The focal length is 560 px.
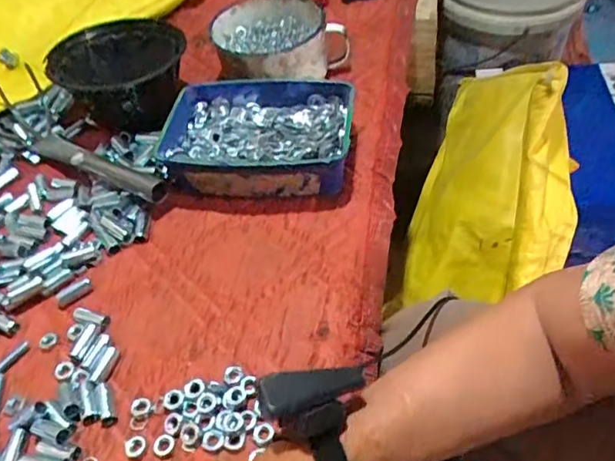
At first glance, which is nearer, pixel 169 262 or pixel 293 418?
pixel 293 418

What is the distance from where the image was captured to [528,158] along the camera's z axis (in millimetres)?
759

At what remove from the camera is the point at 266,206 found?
622 mm

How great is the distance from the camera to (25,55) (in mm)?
927

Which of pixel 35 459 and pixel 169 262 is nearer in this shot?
pixel 35 459

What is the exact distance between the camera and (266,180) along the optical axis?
584mm

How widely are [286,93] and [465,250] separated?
0.43 metres

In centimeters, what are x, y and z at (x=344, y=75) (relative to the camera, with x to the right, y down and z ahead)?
(5.0, -21.1, 75.9)

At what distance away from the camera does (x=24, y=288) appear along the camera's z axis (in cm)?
56.1

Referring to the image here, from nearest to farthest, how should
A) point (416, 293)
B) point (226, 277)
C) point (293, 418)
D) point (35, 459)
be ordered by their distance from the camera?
1. point (293, 418)
2. point (35, 459)
3. point (226, 277)
4. point (416, 293)

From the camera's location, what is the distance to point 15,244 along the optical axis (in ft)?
1.96

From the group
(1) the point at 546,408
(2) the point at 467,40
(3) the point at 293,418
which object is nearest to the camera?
(3) the point at 293,418

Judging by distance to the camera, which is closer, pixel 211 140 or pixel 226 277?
pixel 226 277

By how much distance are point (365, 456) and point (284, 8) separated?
0.59m

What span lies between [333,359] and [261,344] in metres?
0.07

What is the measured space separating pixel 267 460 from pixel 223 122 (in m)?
0.40

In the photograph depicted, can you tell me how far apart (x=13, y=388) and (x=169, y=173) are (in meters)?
0.26

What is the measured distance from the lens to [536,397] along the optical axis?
1.326ft

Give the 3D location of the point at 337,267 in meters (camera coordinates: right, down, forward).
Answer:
(0.030, 0.036, 0.547)

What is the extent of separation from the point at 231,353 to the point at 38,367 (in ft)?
0.57

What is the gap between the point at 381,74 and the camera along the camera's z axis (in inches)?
29.15

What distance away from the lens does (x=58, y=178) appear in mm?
661

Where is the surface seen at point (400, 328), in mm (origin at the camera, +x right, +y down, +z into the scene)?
(86, 90, 515)
